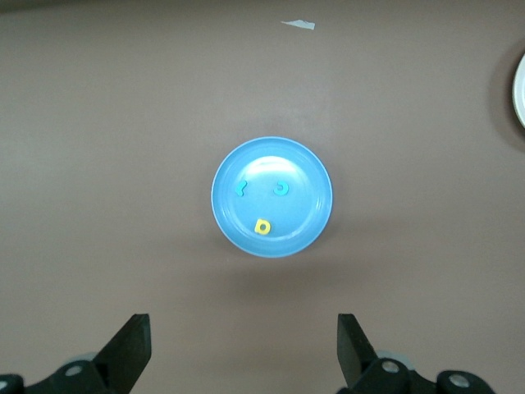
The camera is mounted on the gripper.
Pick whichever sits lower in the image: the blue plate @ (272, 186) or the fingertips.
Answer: the fingertips
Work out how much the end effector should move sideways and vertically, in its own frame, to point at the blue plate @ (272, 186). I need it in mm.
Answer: right 22 millimetres, up 53 millimetres
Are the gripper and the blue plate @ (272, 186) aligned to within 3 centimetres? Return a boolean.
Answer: false
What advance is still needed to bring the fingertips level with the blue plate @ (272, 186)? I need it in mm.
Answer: 376 millimetres
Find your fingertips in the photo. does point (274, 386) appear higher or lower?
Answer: lower
